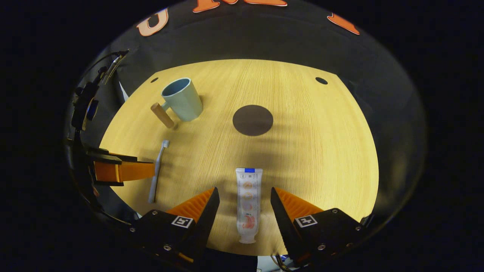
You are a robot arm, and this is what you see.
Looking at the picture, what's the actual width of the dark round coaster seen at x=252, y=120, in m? 0.082 m
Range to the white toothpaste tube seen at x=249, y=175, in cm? 18.2 cm
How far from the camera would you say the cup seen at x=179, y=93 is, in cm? 18.1 cm
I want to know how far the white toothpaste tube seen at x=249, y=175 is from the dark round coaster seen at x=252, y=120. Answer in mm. 123 mm
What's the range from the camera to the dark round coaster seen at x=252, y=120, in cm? 24.1 cm
